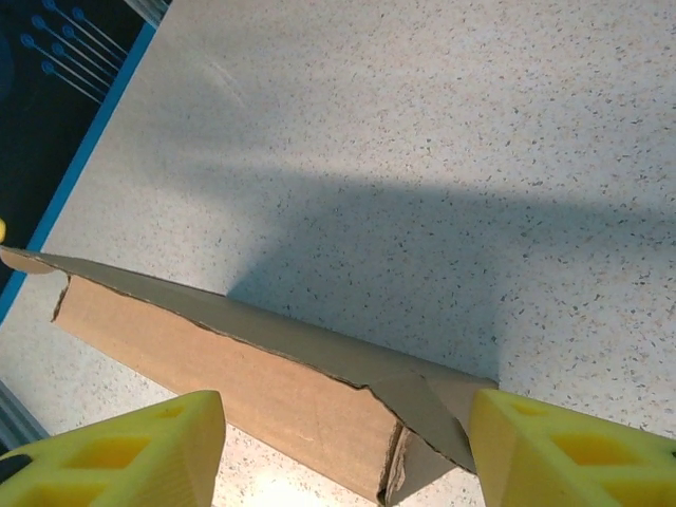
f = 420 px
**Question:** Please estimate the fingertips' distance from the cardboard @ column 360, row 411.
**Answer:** 8.0 cm.

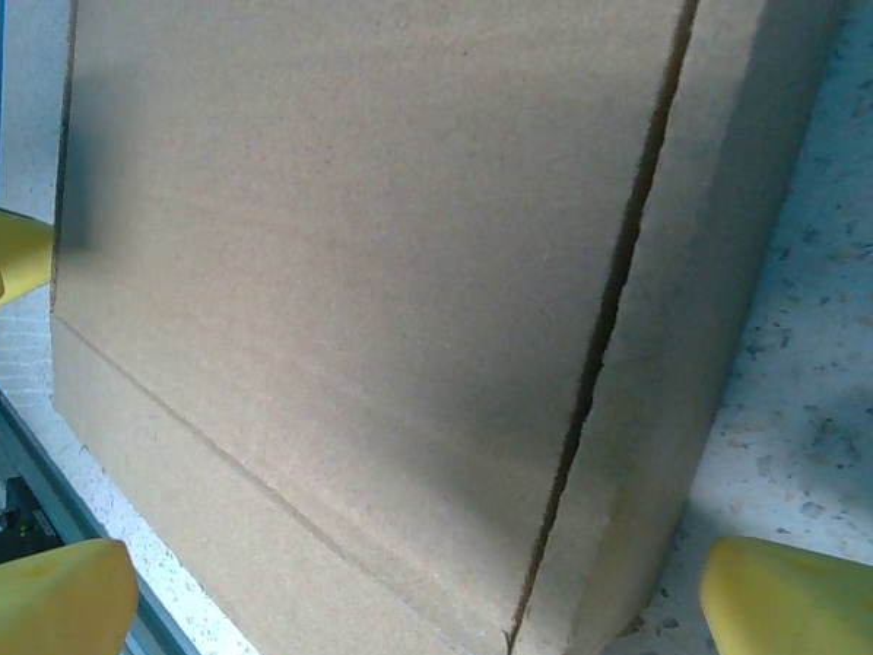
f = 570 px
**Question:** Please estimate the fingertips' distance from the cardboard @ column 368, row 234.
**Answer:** 6.7 cm.

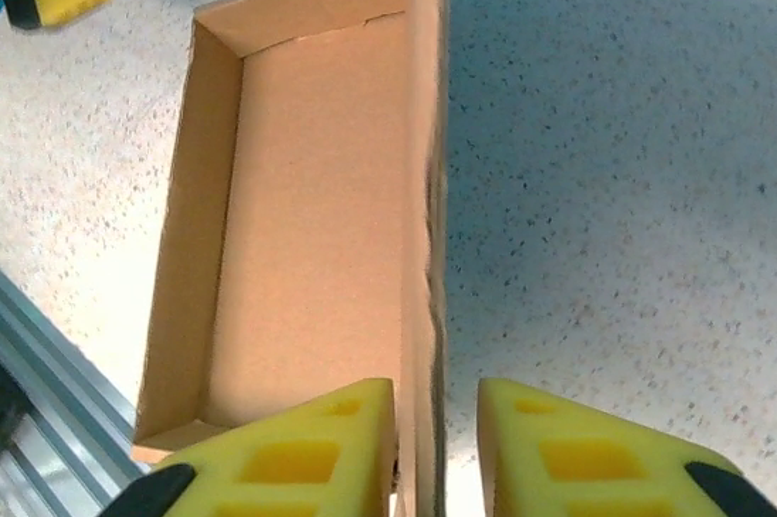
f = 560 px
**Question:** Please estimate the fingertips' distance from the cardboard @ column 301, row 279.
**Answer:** 24.7 cm.

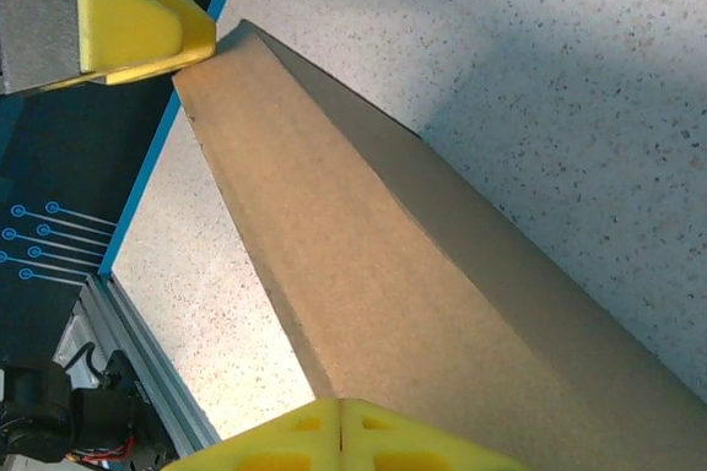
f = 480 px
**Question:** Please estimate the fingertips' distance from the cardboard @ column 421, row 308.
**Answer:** 4.3 cm.

